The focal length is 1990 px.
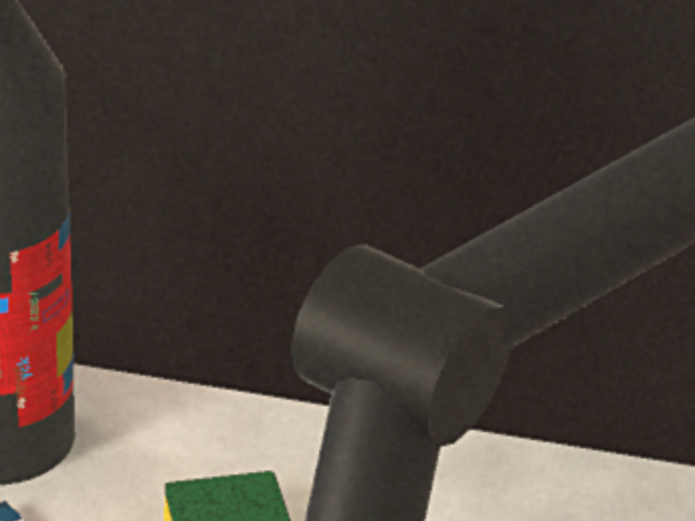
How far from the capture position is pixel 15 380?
104.9 centimetres

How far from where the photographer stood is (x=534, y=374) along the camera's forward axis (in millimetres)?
1483

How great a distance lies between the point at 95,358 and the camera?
61.05 inches

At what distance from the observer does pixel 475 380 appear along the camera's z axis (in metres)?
0.708

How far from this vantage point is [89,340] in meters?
1.541

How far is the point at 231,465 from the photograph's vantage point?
3.654 feet
